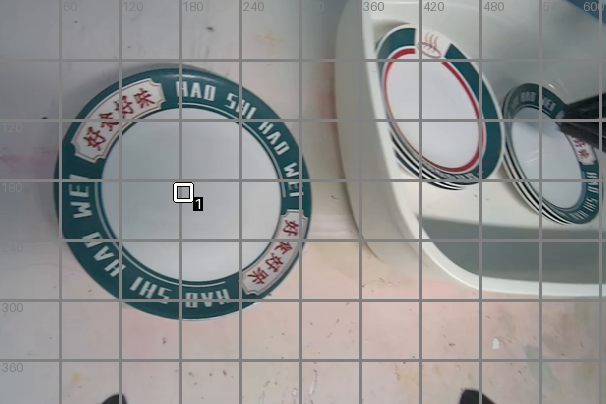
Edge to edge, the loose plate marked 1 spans 7 inches.
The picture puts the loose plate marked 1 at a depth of 10 inches.
